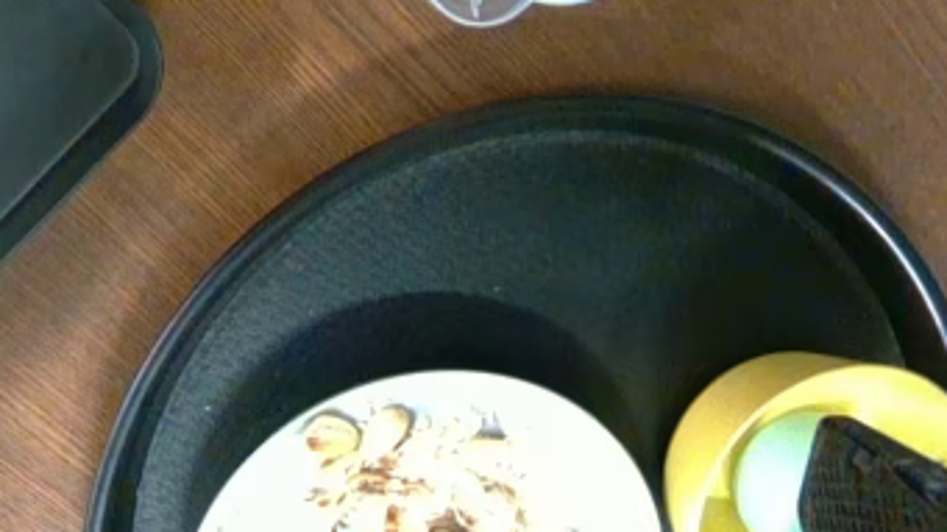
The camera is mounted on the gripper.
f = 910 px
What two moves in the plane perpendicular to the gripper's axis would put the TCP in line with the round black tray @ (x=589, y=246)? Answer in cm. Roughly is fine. Right: 8 cm; down: 11 cm.
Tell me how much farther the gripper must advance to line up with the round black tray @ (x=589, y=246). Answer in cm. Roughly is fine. 23 cm.
